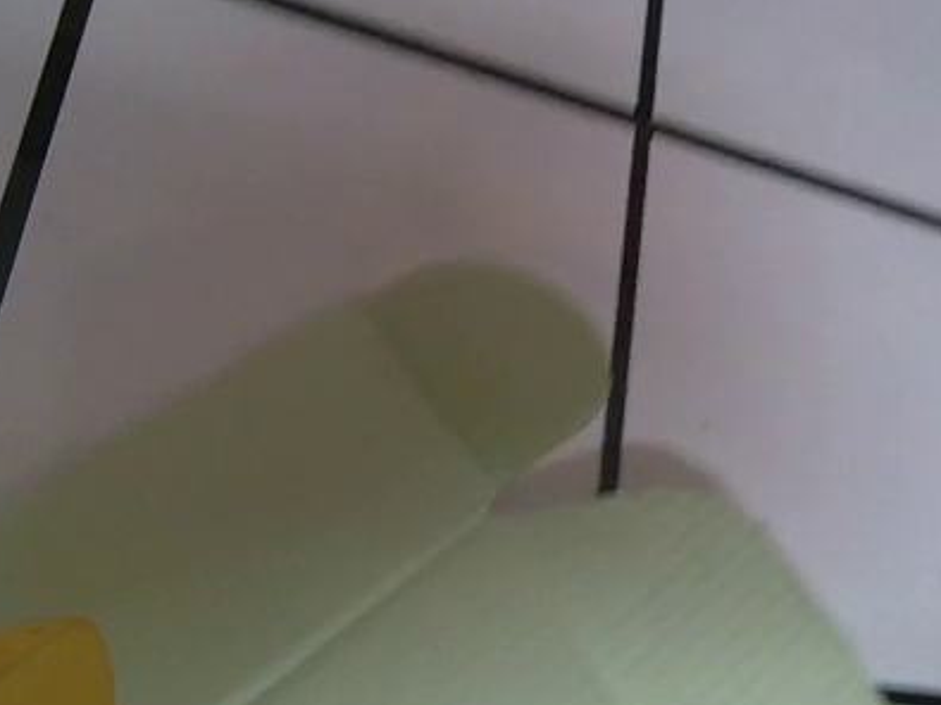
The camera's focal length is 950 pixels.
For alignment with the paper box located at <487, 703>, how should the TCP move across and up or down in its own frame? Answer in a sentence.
The gripper should go 0.8 centimetres to the left and 4.5 centimetres down.
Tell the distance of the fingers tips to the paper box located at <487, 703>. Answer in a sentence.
The distance from the fingertips to the paper box located at <487, 703> is 5.9 centimetres.
